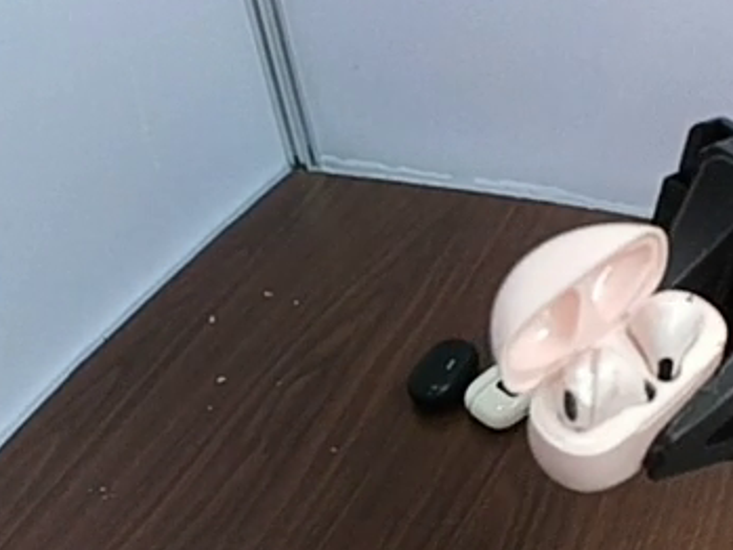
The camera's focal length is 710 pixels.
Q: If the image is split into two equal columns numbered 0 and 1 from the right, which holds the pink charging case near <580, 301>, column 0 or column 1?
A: Column 0
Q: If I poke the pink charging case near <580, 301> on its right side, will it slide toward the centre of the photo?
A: Yes
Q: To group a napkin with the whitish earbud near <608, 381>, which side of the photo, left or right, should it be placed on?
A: Right
